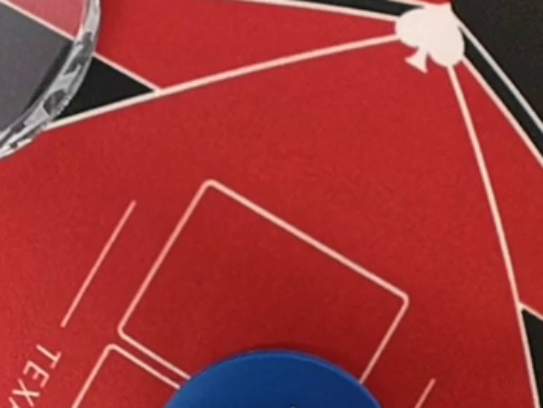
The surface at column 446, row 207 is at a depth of 10.3 cm.
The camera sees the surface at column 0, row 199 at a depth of 10.3 cm.
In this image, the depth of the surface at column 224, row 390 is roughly 9.3 cm.
